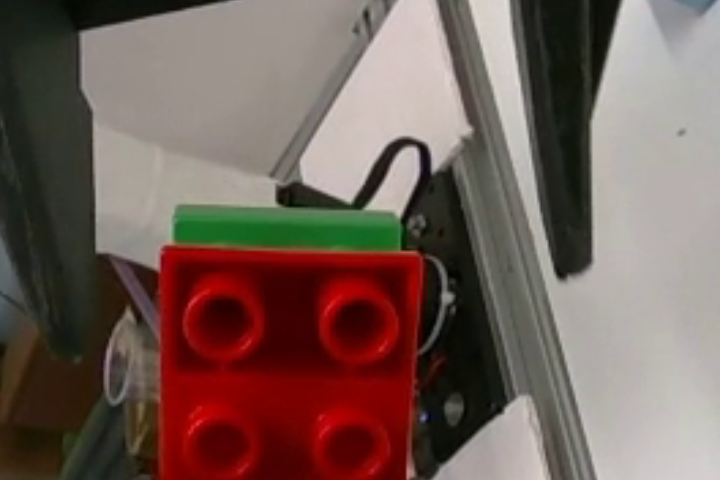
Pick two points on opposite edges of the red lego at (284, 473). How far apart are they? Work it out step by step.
Actual size ~ 3.1 cm
Edges: (159, 472), (404, 475)
Apparent size = sqrt((404 - 159)**2 + (475 - 472)**2) = 245 px
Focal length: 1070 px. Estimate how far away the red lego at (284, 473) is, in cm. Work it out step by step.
Distance from the camera = focal length * actual size / apparent size = 1070 * 3.1 / 245 = 13.5 cm
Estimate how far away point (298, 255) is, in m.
0.128
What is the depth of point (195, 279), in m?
0.127
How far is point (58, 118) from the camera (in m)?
0.187
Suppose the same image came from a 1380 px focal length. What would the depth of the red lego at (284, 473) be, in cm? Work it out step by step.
Distance from the camera = focal length * actual size / apparent size = 1380 * 3.1 / 245 = 17.5 cm
